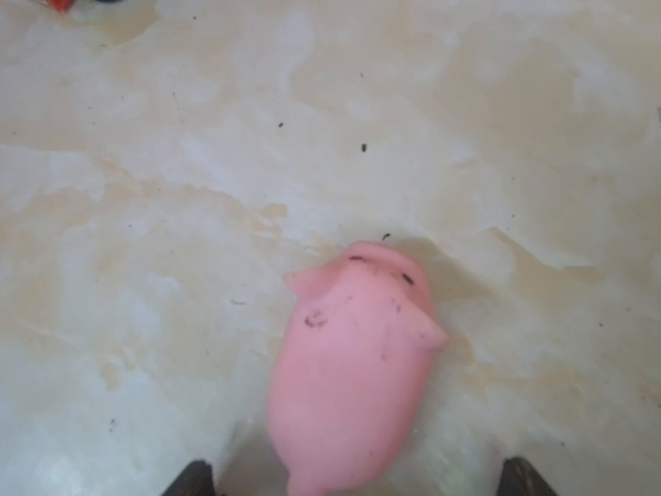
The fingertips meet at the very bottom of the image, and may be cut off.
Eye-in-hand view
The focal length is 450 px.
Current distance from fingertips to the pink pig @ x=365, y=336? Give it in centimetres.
Close to 3.4 centimetres.
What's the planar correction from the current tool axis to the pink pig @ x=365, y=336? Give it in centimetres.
It's 0.2 centimetres to the right and 3.3 centimetres up.
